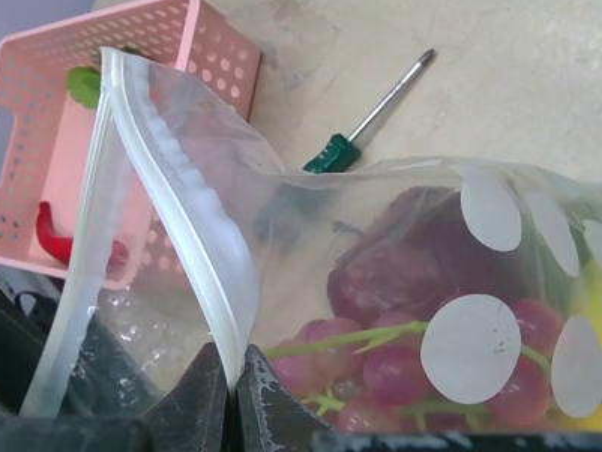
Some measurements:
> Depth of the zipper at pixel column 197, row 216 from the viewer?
13.5 centimeters
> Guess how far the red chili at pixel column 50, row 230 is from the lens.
61.8 centimeters
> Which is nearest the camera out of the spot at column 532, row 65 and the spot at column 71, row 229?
the spot at column 532, row 65
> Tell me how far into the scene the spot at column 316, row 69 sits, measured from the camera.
46.2 centimeters
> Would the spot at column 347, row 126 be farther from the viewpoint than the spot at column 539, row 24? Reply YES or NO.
YES
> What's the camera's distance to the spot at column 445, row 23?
40.6 centimeters
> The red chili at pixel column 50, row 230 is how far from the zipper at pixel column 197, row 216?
53.2 centimeters
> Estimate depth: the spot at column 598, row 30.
34.9 centimeters
